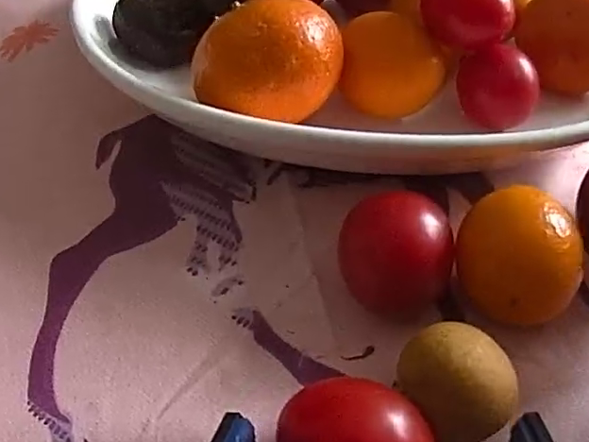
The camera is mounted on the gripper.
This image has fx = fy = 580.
Up or down in the image: which way must the white plate at pixel (438, 141) move to reach the red tomato at pixel (396, 247)? -> down
From what you can see, is the red tomato at pixel (396, 247) too wide to fit between fingers opened to 0.017 meters? (Y/N) -> Y.
In image coordinates, must the red tomato at pixel (396, 247) move up or down to reach the small brown kiwi-like fruit at pixel (454, 371)? -> down
